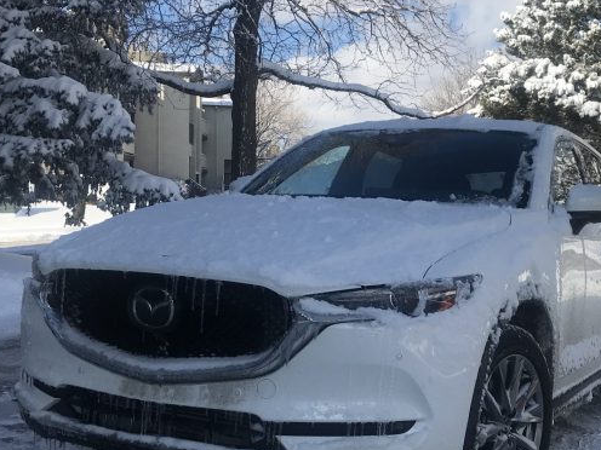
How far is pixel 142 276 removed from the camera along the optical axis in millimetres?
2877

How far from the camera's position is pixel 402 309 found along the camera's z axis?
8.62ft

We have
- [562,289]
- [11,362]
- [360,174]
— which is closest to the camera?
[562,289]

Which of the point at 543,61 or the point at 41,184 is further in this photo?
the point at 543,61

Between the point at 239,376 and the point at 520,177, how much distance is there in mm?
1885

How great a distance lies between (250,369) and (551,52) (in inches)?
1377

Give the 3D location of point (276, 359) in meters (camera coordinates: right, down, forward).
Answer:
(-0.07, 0.43, 2.60)

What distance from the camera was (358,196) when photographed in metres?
3.96

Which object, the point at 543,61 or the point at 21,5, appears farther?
the point at 543,61

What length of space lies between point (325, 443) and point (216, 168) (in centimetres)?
5505

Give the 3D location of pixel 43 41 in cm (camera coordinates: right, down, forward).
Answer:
(-412, -295, 1389)

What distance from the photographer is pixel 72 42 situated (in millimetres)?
15163

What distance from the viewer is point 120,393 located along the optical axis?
284cm

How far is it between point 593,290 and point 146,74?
12893 millimetres

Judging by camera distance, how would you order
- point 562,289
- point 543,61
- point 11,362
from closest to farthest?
point 562,289
point 11,362
point 543,61

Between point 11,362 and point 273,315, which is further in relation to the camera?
point 11,362

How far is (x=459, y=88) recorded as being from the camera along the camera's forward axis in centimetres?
3936

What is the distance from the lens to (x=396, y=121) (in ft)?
15.5

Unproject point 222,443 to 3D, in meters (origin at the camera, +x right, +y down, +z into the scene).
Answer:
(-0.25, 0.71, 2.67)

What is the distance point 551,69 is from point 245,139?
2123 cm

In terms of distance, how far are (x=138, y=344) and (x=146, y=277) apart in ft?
0.76

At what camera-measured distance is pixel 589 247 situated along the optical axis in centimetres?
403

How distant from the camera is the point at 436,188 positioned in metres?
3.94
